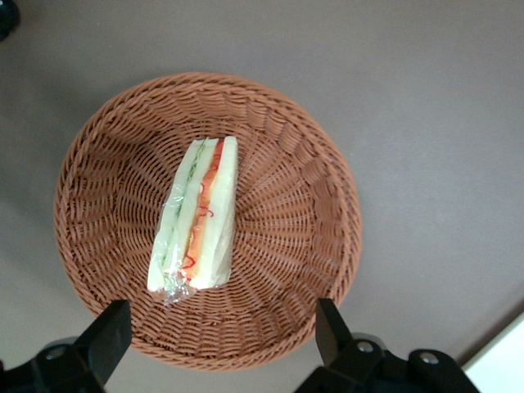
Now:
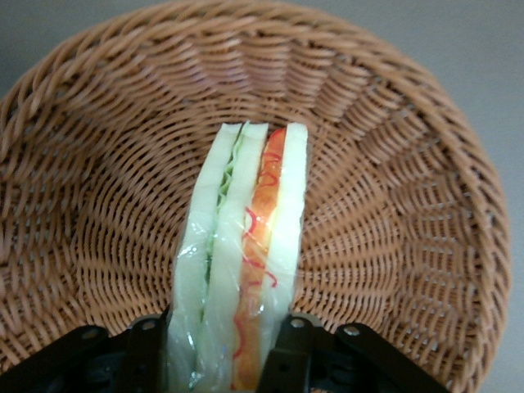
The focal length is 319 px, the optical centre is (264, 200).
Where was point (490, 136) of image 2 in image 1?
[365, 132]
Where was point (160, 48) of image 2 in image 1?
[155, 100]
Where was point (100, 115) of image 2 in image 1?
[126, 136]
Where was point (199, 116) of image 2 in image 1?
[182, 132]
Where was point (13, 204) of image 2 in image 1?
[83, 188]
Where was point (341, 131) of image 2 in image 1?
[266, 135]
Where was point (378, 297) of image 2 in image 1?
[300, 238]
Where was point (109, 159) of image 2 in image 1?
[132, 161]
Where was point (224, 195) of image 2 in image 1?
[191, 177]
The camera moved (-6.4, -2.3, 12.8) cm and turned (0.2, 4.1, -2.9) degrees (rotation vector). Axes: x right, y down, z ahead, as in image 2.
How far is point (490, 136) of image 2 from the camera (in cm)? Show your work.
Same point in image 1: (365, 132)
Lens distortion: small
Without the rotation = (365, 132) rotated by (-0.2, -4.1, 2.9) degrees = (344, 139)
Parallax in x = 344 − 490 = -146 px
Pixels from centre = 344 − 264 = 80 px
Depth = (focal length × move right − pixels from centre × move ahead) ÷ parallax = (319 × (-6.4) − 80 × 12.8) ÷ (-146) = (-2041.6 − 1024) ÷ (-146) = -3065.6 ÷ (-146) = 21.0 cm
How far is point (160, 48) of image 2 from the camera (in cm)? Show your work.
Same point in image 1: (155, 100)
Lens distortion: small
Without the rotation = (155, 100) rotated by (-0.2, -4.1, 2.9) degrees = (134, 92)
Parallax in y = 92 − 48 = 44 px
Pixels from centre = 92 − 200 = -108 px
Depth = (focal length × move down − pixels from centre × move ahead) ÷ parallax = (319 × (-2.3) − (-108) × 12.8) ÷ 44 = (-733.7 − (-1382.4)) ÷ 44 = 648.7 ÷ 44 = 14.7 cm
